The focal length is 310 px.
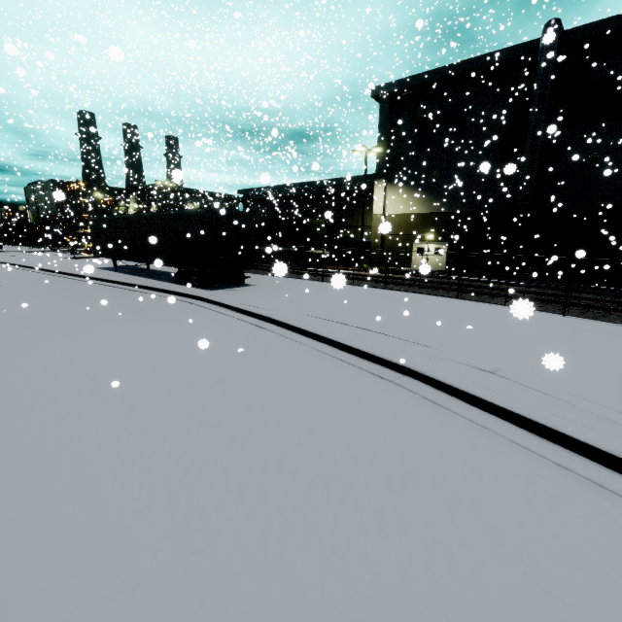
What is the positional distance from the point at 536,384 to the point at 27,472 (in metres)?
7.31

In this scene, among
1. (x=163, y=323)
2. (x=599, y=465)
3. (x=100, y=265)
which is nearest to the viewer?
(x=599, y=465)

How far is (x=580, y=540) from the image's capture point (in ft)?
9.30

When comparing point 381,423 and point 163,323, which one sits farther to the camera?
point 163,323

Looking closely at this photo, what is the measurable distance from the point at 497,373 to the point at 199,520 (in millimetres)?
5374

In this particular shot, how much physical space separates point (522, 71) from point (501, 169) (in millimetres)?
6350

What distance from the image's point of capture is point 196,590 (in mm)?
2377

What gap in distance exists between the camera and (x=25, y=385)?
5594 millimetres

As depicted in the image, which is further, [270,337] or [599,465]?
[270,337]

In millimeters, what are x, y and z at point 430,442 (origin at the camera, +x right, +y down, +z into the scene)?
(1600, 1770, 4180)

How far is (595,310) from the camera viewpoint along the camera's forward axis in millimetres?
11875

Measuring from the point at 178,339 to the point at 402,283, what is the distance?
41.1ft

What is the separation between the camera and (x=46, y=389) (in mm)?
5469

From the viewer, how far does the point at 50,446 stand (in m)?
3.96

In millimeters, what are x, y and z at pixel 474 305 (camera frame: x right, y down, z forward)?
(6854, -224, 13016)

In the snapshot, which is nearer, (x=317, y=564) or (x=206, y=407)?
(x=317, y=564)

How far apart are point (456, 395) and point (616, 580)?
2.91 metres

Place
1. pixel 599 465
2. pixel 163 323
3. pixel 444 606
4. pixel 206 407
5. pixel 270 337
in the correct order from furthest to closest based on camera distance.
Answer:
pixel 163 323
pixel 270 337
pixel 206 407
pixel 599 465
pixel 444 606

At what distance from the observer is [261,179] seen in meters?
3.79

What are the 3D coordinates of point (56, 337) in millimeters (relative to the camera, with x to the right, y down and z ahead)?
(-6767, 712, 8281)

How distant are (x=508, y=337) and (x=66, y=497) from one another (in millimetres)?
9128

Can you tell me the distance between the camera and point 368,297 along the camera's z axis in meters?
13.4

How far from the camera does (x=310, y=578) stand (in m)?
2.47
